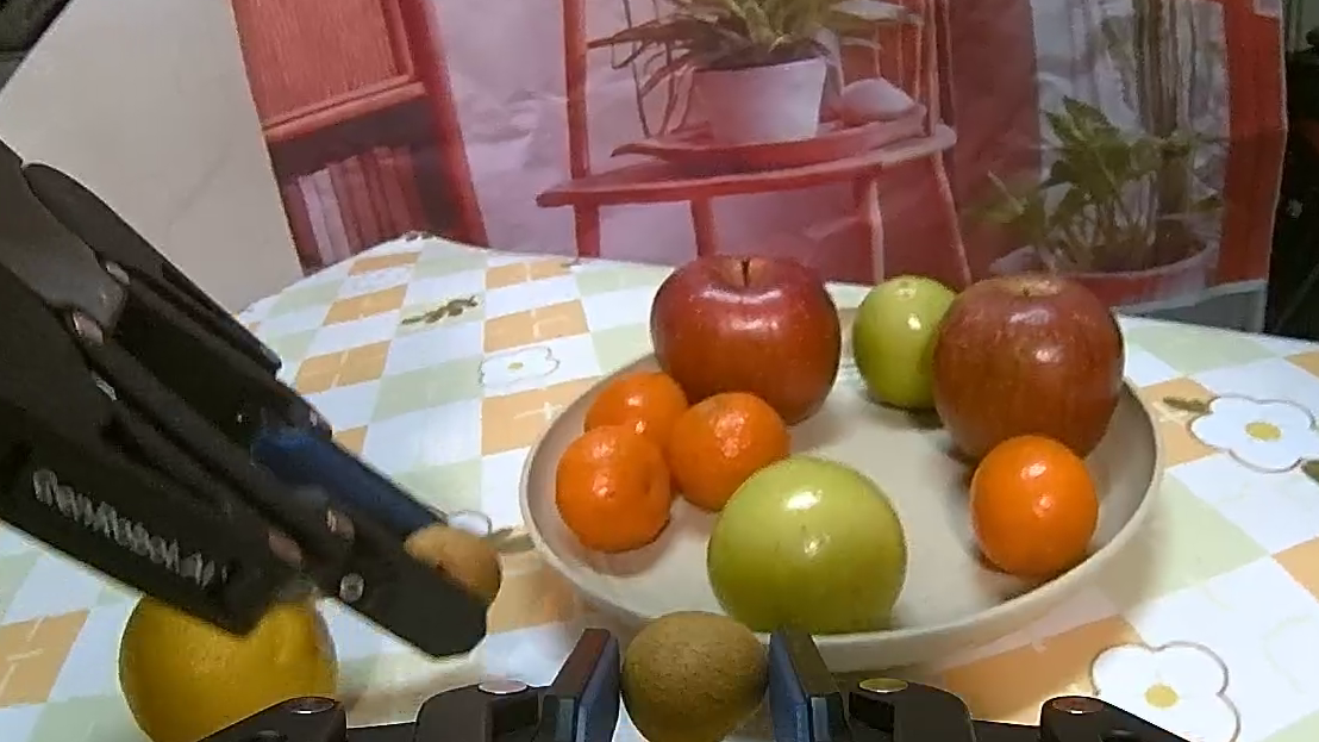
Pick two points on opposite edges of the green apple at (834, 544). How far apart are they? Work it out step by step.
Physical size: about 4.6 cm
Edges: (708, 544), (905, 544)
Apparent size = 905 - 708 = 197 px
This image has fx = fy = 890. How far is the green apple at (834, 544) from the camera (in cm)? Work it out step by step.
Distance = focal length * physical size / apparent size = 890 * 4.6 / 197 = 20.8 cm
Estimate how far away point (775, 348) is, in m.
0.289
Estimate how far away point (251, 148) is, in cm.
108.5
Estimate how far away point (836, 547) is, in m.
0.195
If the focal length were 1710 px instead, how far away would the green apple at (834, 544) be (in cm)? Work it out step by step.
Distance = focal length * physical size / apparent size = 1710 * 4.6 / 197 = 39.9 cm
